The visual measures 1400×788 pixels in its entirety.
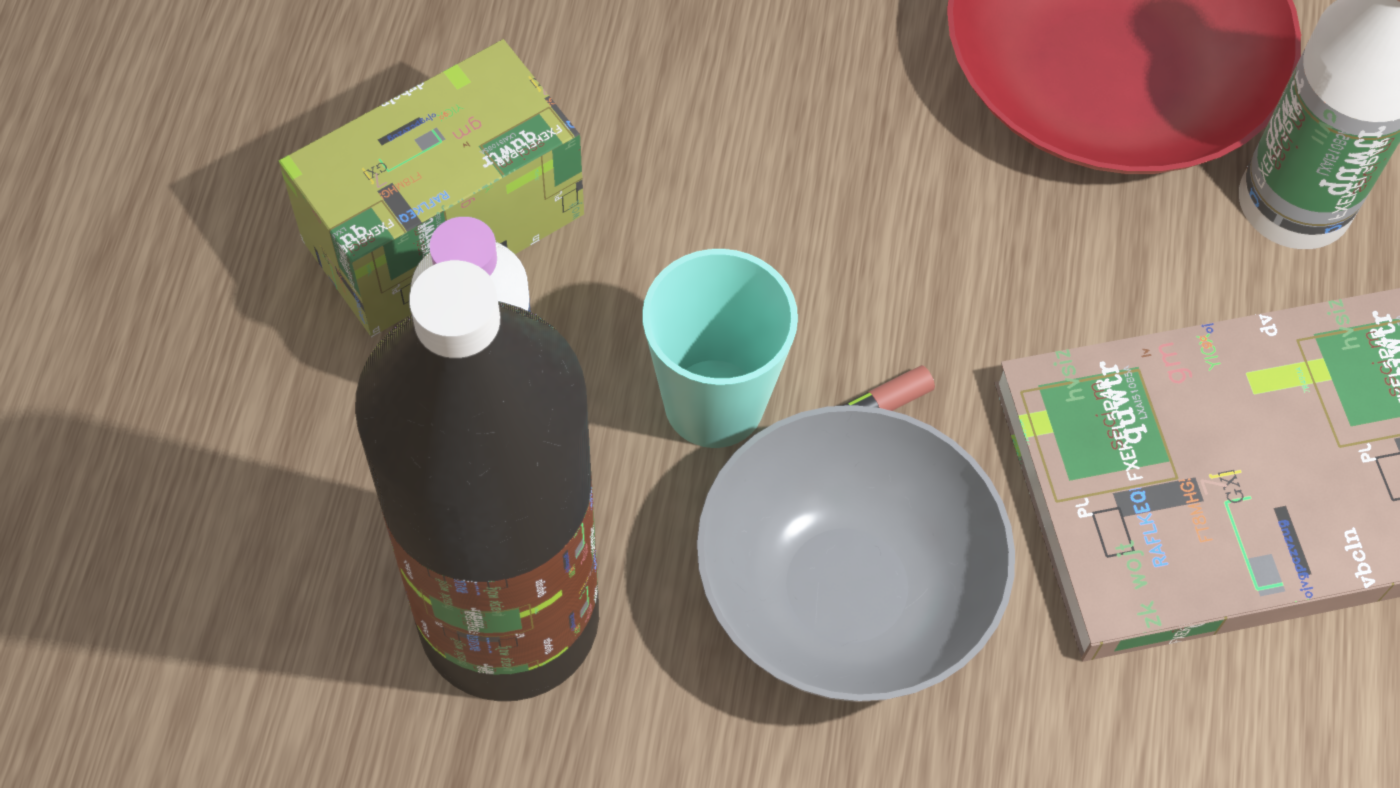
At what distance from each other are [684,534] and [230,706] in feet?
0.762

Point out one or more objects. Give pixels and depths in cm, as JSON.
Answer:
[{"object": "box", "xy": [434, 176], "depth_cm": 98.8}, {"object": "cup", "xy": [718, 339], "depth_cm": 101.3}]

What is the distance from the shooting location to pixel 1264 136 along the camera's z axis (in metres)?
1.043

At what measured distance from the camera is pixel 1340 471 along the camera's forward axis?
98.7cm

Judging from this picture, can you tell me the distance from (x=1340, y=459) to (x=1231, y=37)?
0.867 ft

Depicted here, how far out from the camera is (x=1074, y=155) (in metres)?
1.043

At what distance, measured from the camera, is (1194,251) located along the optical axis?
107.0 centimetres

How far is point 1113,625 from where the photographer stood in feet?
3.110

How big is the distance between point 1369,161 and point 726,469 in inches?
14.14

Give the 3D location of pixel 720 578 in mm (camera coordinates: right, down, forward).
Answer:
(10, 87, 947)

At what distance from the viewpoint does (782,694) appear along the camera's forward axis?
95.3 cm

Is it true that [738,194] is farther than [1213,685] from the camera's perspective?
Yes

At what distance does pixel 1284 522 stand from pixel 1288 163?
18.7 cm

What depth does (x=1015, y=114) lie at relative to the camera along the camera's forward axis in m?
1.088

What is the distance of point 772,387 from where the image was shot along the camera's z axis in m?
0.969

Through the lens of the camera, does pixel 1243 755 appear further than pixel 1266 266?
No

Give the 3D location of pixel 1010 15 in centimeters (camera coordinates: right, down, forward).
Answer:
(17.5, -21.3, 112.5)
